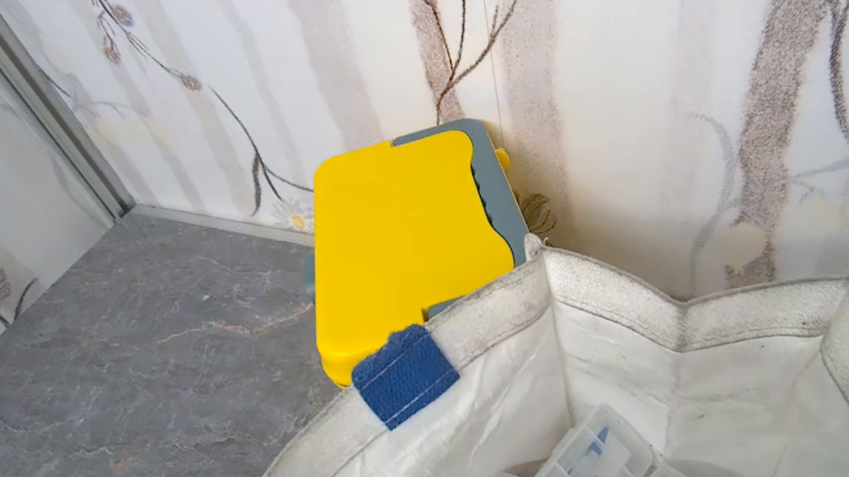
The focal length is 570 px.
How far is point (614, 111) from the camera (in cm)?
46.2
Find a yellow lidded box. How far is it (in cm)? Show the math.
Position in the image: (407, 249)
Edges: (315, 279), (523, 216)
Apparent span = sqrt((523 - 315)^2 + (279 - 216)^2) = 217 px
Physical span: about 15.5 cm
Depth = focal length * physical span / apparent span = 570 * 15.5 / 217 = 40.7 cm
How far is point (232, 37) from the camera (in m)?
0.56
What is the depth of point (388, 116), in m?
0.55
